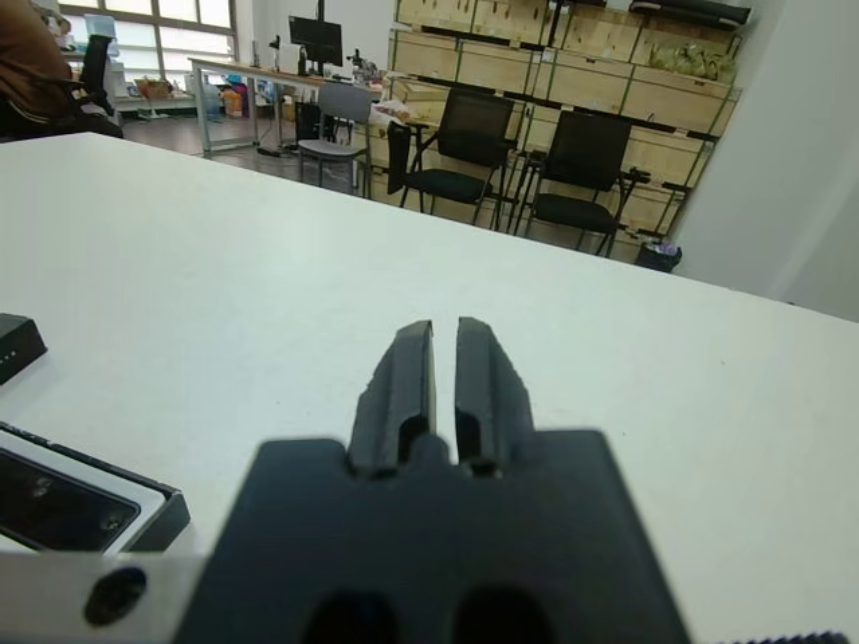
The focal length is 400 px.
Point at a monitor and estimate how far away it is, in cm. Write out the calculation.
Position in the image: (320, 36)
Endpoints: (289, 36), (341, 45)
Apparent span = √((341 − 289)² + (45 − 36)²) = 53 px
Physical span ≈ 48.8 cm
Depth = focal length × physical span ÷ apparent span = 400 × 48.8 ÷ 53 = 368.3 cm
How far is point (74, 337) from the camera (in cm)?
27.0
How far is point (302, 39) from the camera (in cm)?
371.9
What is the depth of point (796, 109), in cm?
190.5
